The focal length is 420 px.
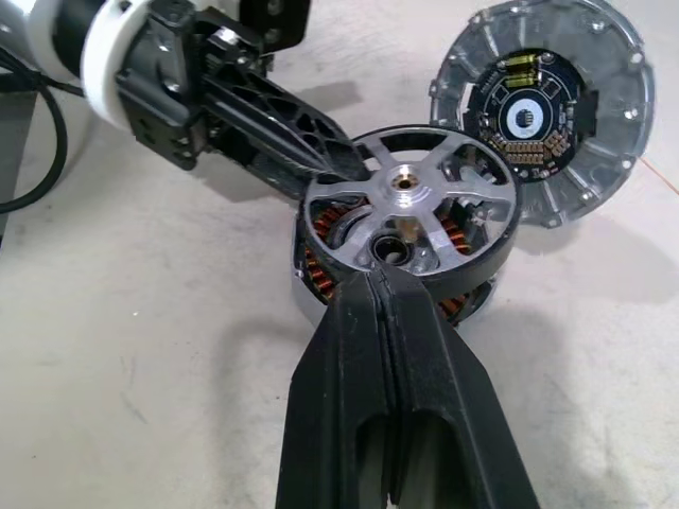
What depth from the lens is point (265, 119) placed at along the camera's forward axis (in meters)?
0.150

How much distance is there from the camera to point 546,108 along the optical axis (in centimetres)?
14.9

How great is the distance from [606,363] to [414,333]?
16.9cm

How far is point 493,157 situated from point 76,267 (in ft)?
0.666

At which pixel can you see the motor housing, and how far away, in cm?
(318, 279), 15.3 cm

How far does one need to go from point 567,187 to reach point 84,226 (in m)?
0.234

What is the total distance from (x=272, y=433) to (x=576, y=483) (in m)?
0.121

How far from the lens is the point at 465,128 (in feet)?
0.566

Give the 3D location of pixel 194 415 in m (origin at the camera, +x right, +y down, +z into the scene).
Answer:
(-0.058, 0.066, 0.170)

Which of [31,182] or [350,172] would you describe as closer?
[350,172]

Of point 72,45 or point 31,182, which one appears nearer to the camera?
point 72,45

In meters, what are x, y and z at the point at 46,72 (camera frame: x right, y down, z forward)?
(-0.117, -0.073, 0.166)

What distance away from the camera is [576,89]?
0.140 meters

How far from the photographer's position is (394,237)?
143 mm

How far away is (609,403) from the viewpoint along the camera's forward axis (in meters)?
0.179

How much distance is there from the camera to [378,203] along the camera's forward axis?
146mm

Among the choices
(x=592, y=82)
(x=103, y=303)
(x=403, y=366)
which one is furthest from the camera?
(x=103, y=303)

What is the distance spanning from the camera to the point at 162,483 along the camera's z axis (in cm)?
15.5

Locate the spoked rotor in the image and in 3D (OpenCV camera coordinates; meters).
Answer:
(408,195), at (0.026, -0.020, 0.145)
